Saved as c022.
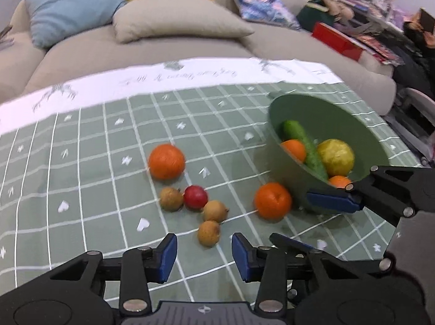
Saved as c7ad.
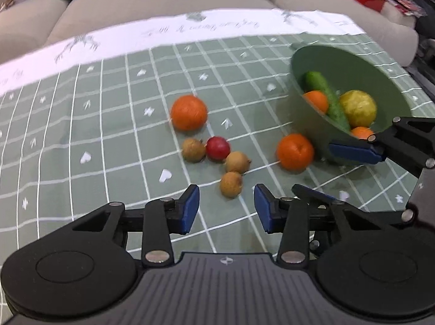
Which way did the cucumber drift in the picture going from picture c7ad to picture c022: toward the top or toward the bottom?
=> toward the bottom
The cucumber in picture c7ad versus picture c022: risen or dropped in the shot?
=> risen
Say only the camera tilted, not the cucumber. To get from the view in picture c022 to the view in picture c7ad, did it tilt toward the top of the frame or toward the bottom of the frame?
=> toward the bottom of the frame
